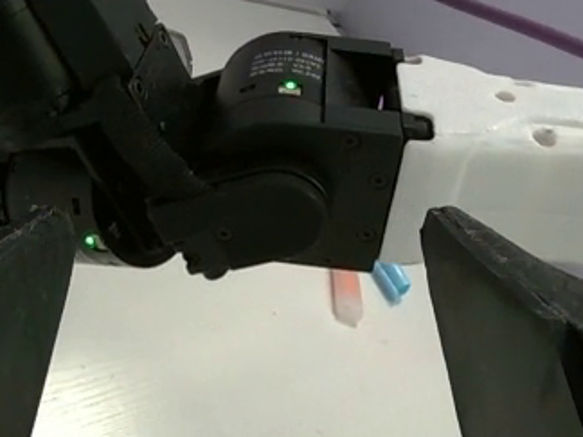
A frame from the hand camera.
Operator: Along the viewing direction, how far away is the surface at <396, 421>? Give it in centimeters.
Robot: It's roughly 53.8 centimeters from the lens.
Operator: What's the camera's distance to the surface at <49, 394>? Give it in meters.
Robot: Somewhere near 0.391 meters.
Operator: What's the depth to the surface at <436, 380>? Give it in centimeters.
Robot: I'd say 59.7 centimeters.
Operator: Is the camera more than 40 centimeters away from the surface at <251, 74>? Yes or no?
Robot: No.
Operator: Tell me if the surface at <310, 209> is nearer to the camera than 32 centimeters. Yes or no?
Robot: Yes.
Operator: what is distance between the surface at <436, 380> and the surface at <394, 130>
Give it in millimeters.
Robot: About 426 millimeters, straight-line.
